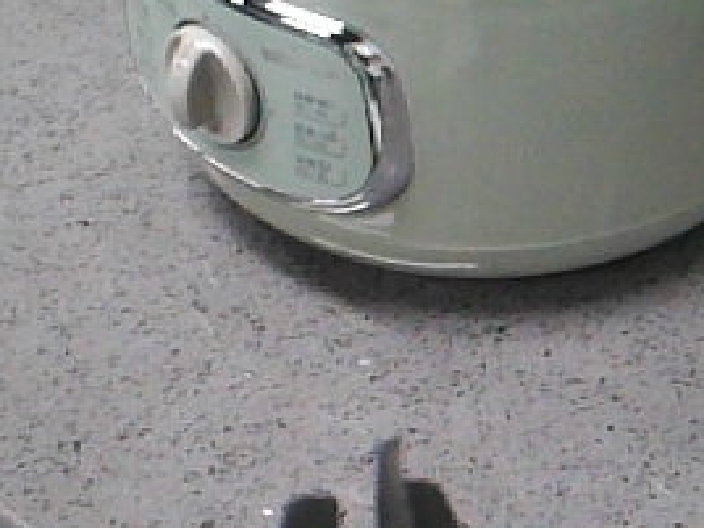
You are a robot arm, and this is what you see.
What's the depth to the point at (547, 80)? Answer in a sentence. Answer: The point at (547, 80) sits 35.7 cm from the camera.
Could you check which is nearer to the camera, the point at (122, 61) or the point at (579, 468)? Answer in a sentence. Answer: Checking the point at (122, 61) against the point at (579, 468), the one with less depth is the point at (579, 468).
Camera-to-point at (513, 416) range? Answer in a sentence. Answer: The point at (513, 416) appears at a camera distance of 40.4 cm.
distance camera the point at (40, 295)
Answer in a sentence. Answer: The point at (40, 295) has a depth from the camera of 45.3 cm.
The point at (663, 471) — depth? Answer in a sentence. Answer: From the lens, the point at (663, 471) is about 38.6 cm away.
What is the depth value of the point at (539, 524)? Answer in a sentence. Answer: The point at (539, 524) sits 37.6 cm from the camera.
